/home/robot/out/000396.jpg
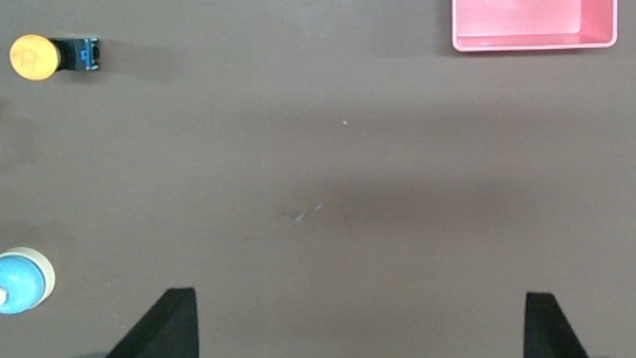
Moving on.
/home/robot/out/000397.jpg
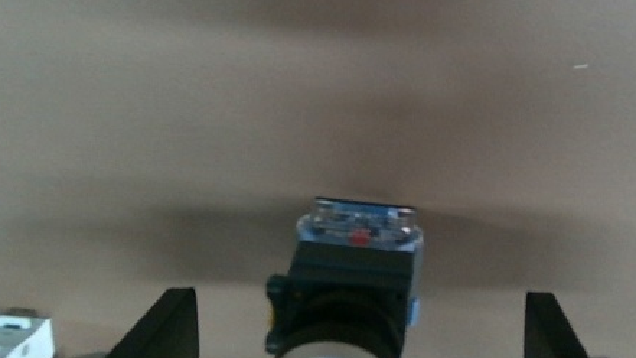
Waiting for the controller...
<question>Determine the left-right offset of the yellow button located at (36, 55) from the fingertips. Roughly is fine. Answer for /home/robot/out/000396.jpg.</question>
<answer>Left 296 mm.</answer>
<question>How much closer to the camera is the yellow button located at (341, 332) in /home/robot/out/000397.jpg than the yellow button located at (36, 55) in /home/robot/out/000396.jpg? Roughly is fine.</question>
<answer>347 mm.</answer>
